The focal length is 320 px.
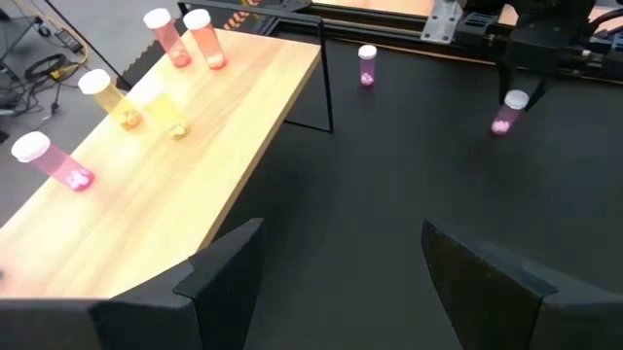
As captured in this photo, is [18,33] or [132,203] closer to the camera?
[132,203]

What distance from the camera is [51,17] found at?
255.0cm

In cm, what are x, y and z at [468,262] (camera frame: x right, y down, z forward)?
(3.9, 2.1, 7.9)

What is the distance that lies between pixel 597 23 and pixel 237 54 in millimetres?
393

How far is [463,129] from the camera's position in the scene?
0.455 meters

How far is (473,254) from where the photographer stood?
0.077m

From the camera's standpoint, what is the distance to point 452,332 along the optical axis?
1.069ft

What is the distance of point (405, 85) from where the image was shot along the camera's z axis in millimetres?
516

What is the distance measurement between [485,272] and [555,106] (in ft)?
1.668

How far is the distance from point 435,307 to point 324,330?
0.123 metres

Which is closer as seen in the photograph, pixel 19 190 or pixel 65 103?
pixel 19 190

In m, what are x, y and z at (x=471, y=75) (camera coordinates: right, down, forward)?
(0.256, -0.167, 0.508)

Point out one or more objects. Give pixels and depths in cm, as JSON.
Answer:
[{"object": "purple-pink bottle", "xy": [506, 116], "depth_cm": 41.7}]

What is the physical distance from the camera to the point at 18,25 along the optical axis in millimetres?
2366

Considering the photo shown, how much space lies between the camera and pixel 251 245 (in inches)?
3.39

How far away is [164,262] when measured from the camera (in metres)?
0.253

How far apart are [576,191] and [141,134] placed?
20.25 inches

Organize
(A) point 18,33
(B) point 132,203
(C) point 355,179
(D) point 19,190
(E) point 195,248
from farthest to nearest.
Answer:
(A) point 18,33, (D) point 19,190, (C) point 355,179, (B) point 132,203, (E) point 195,248
